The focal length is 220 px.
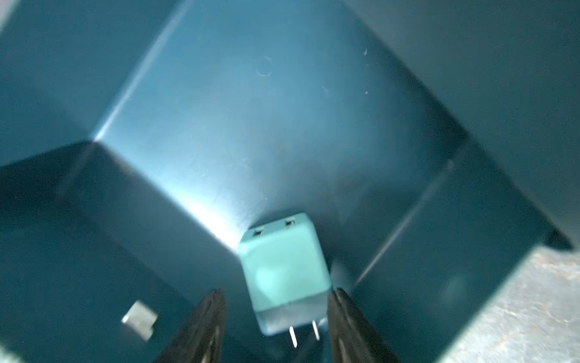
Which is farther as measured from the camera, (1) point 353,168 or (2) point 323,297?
(1) point 353,168

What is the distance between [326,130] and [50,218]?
0.159 m

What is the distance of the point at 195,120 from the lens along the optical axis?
128 mm

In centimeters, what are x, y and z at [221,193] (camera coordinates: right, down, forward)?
(-4.3, 0.7, 13.2)

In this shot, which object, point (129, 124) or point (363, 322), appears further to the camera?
point (129, 124)

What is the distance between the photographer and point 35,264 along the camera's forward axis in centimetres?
8.7

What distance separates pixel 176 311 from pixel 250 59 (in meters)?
0.141

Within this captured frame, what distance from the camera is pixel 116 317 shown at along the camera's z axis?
9.4cm

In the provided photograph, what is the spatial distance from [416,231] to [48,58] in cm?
18.6

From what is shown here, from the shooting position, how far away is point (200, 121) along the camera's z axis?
0.128 metres

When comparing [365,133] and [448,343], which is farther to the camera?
[365,133]

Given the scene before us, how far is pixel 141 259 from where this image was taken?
0.427ft

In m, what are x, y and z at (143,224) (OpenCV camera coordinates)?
(-0.092, 0.025, 0.129)

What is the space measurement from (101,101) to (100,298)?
95mm

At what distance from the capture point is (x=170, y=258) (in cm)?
13.2

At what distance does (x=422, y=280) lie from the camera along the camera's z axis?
104 millimetres

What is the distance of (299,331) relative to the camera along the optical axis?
0.454ft

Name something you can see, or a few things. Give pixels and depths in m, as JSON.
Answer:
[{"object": "teal plug", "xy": [284, 275], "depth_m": 0.107}]
